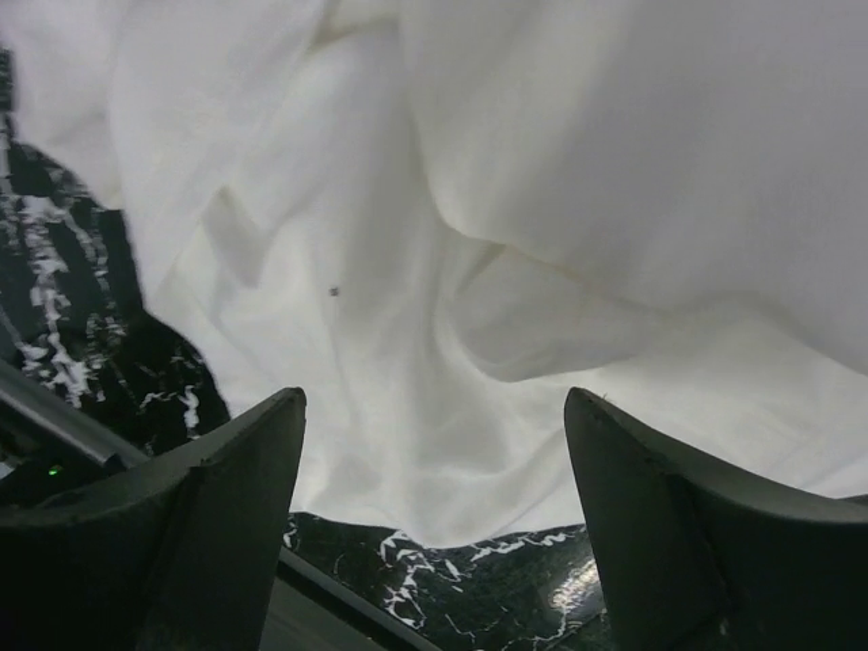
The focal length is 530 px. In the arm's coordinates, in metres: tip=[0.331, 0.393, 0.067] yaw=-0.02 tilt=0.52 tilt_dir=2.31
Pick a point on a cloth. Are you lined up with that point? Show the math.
Cloth: at (436, 216)
Going straight down, the gripper lands at: (493, 310)
Offset right in the picture ≈ -0.013 m
Offset up in the picture ≈ 0.042 m
Picture right, in the arm's axes = (cos(yaw), sin(yaw)) = (cos(-0.02), sin(-0.02)) = (1.000, -0.020)
Picture up, in the arm's axes = (-sin(yaw), cos(yaw)) = (0.020, 1.000)
Move = offset right * picture right + offset up * picture up = -0.013 * (1.000, -0.020) + 0.042 * (0.020, 1.000) = (-0.012, 0.042) m
Goal = tip + move = (0.331, 0.393) + (-0.012, 0.042) = (0.319, 0.435) m
Length of the move = sqrt((-0.012)^2 + 0.042^2) = 0.044 m
Lined up (within 0.02 m)? 0.044 >= 0.02, so no
